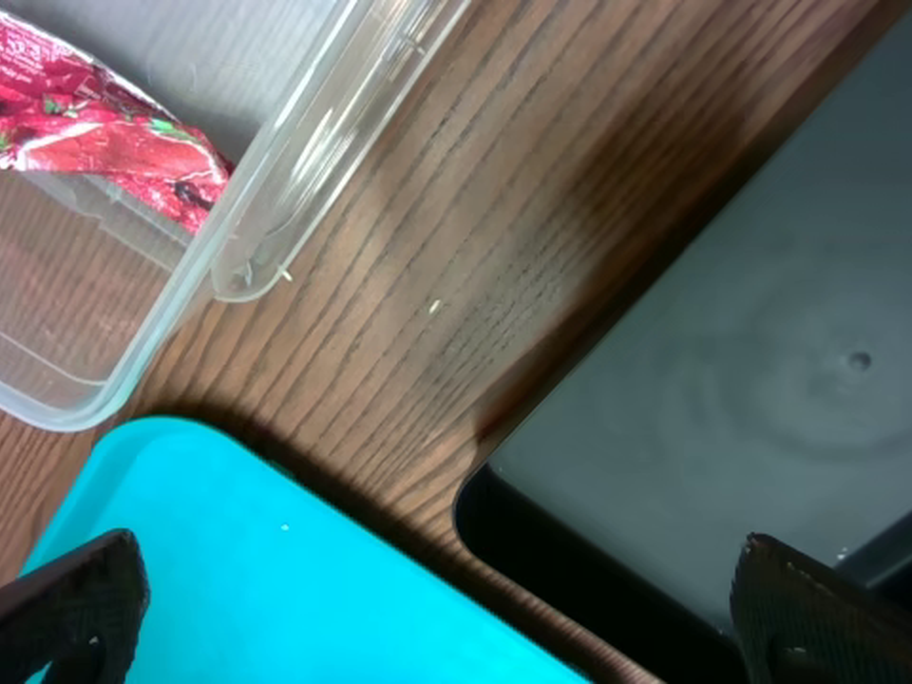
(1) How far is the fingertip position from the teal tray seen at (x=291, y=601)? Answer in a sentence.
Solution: The distance separating the teal tray seen at (x=291, y=601) from the fingertips is 24.0 centimeters.
